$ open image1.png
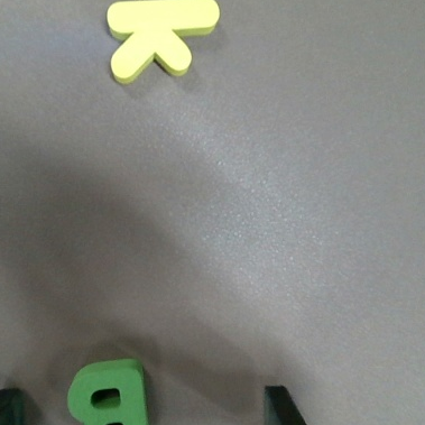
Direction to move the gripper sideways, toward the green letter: left.
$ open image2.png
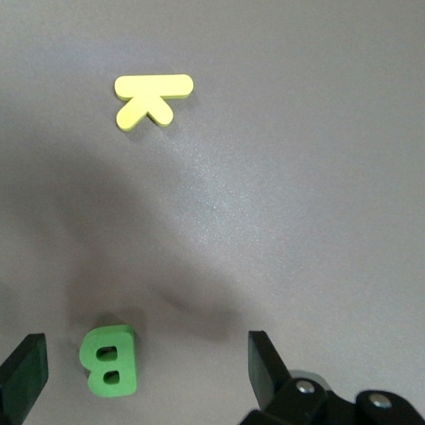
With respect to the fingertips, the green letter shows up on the left side of the frame.
